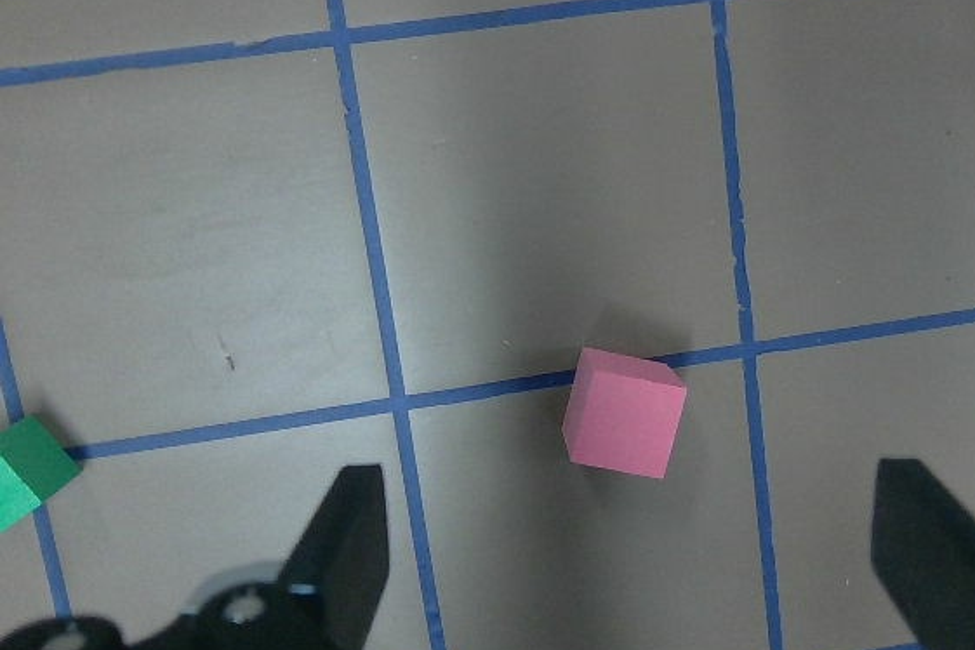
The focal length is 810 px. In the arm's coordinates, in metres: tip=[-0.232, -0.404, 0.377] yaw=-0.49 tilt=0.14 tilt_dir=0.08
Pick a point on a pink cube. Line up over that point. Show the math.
Pink cube: at (628, 400)
Spot straight below the gripper: (531, 266)
Error right in the image ~ 0.053 m
Error up in the image ~ -0.075 m
Image right, in the arm's axes = (cos(yaw), sin(yaw)) = (cos(-0.49), sin(-0.49)) = (0.882, -0.471)
Image up, in the arm's axes = (-sin(yaw), cos(yaw)) = (0.471, 0.882)
Move = error right * image right + error up * image up = 0.053 * (0.882, -0.471) + (-0.075) * (0.471, 0.882) = (0.011, -0.091) m
Goal = tip + move = (-0.232, -0.404) + (0.011, -0.091) = (-0.221, -0.495) m
Length of the move = sqrt(0.011**2 + (-0.091)**2) = 0.092 m
Lined up already (within 0.02 m)? 0.092 >= 0.02, so no
